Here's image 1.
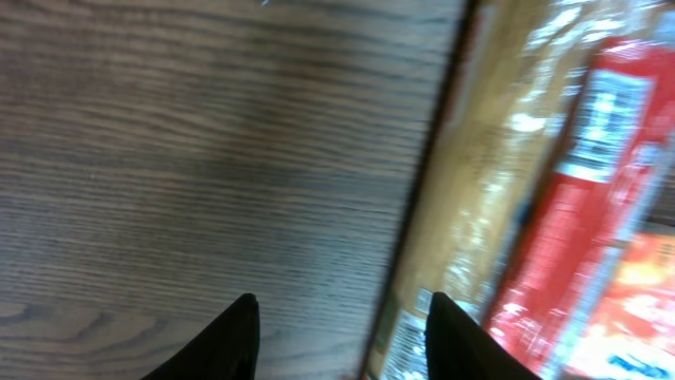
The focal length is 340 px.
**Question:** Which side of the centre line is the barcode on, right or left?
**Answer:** right

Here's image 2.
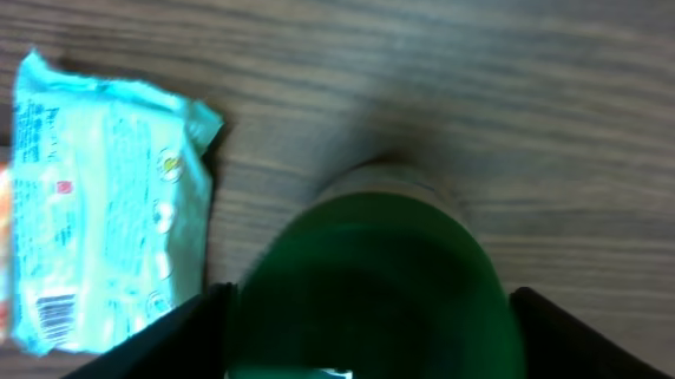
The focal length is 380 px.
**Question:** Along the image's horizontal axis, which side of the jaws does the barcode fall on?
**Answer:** left

